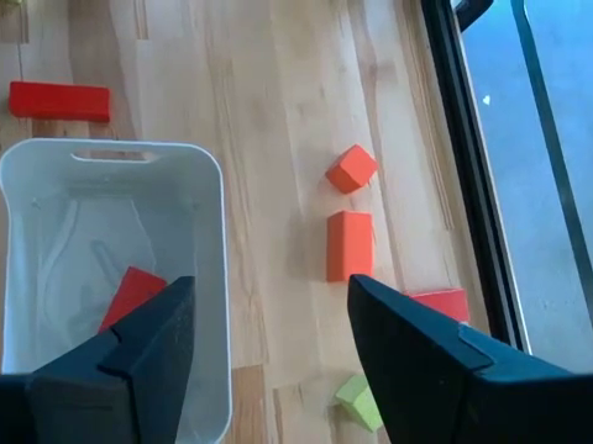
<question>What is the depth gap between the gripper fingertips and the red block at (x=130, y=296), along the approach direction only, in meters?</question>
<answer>0.17</answer>
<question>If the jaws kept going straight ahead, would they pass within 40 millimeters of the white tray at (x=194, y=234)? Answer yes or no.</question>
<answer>no</answer>
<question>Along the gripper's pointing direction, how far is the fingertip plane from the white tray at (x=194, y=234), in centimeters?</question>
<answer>22</answer>
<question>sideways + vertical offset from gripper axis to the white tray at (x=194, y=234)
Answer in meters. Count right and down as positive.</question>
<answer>[-0.05, 0.07]</answer>
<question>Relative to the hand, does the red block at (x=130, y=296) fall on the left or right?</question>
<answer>left</answer>
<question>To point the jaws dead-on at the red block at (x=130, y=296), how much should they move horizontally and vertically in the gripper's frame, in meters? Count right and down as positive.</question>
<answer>[-0.09, 0.11]</answer>
